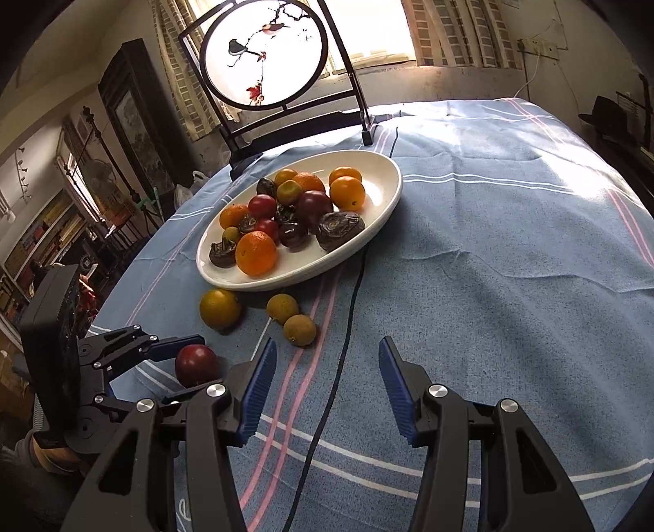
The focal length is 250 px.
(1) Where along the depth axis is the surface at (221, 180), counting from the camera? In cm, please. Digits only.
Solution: 58.4
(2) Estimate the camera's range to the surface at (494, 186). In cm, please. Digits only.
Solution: 22.8
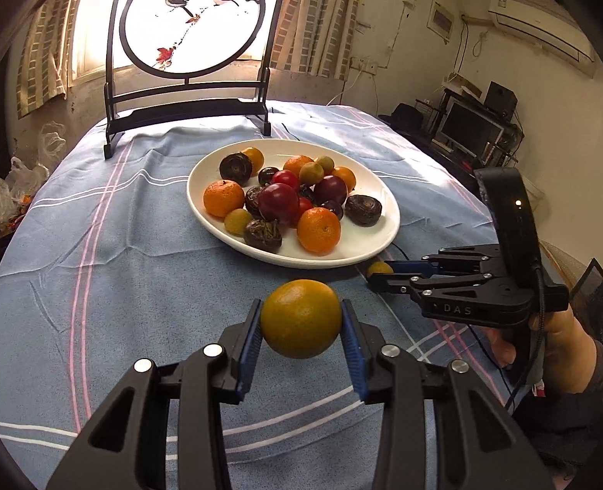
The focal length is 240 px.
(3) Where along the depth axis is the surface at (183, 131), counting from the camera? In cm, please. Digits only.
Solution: 41.1
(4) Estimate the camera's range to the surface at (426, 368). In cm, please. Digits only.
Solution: 6.8
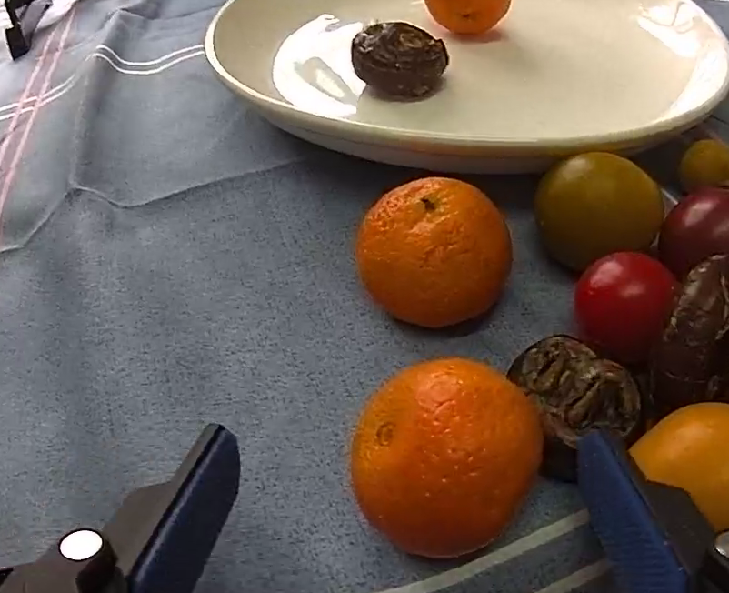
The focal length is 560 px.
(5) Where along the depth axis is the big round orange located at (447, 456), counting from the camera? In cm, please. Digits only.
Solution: 10.2
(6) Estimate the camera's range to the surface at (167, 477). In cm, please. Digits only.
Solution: 13.7
